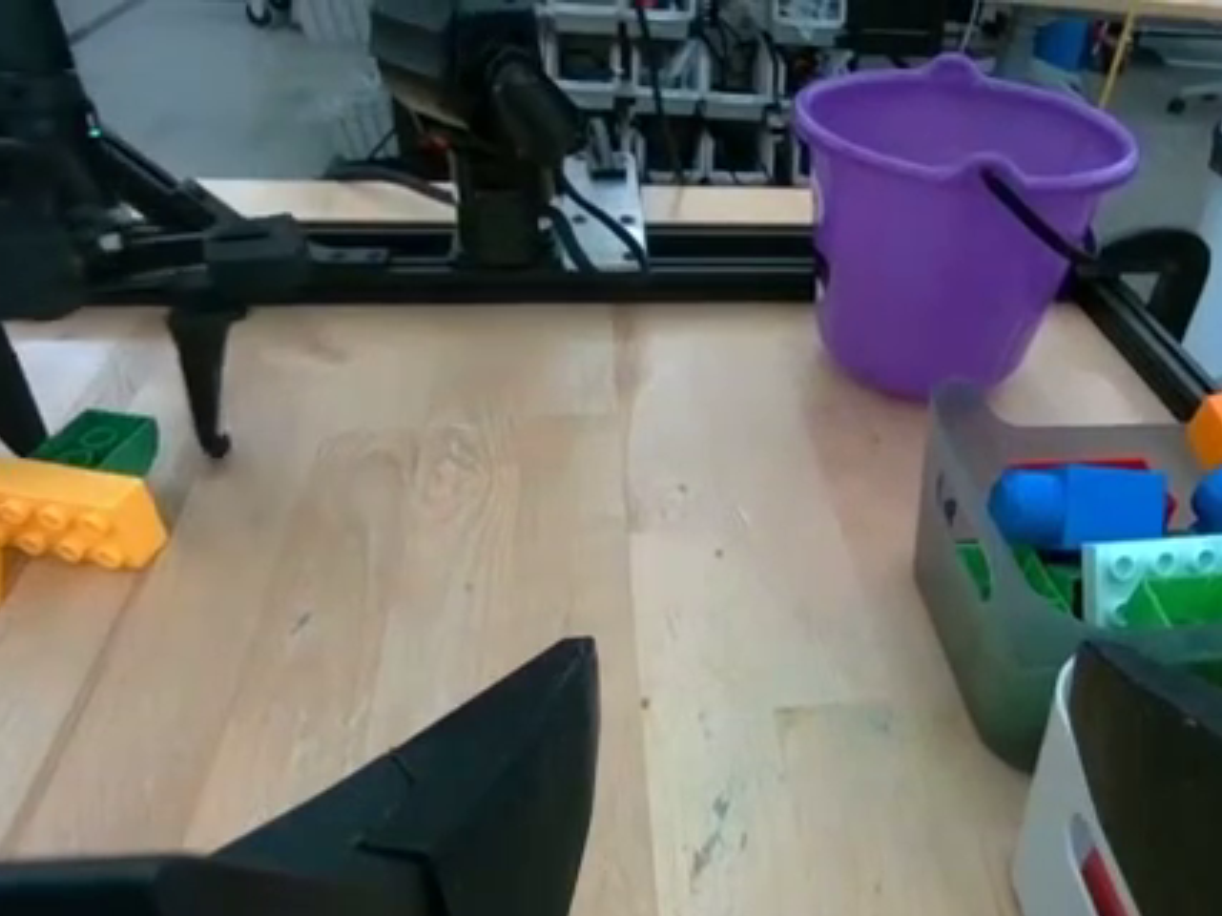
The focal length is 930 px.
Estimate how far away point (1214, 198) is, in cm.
181.6
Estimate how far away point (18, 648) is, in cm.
32.6
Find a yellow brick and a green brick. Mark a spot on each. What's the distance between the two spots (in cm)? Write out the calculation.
Yellow brick: at (72, 513), depth ≈ 33.8 cm
Green brick: at (104, 442), depth ≈ 38.1 cm
Difference in the image plane ≈ 3.5 cm
Depth difference = 38.1 - 33.8 = 4.3 cm
Distance = √(difference in the image plane² + depth difference²) = √(3.5² + 4.3²) = 5.5 cm
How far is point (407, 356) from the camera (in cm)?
49.0
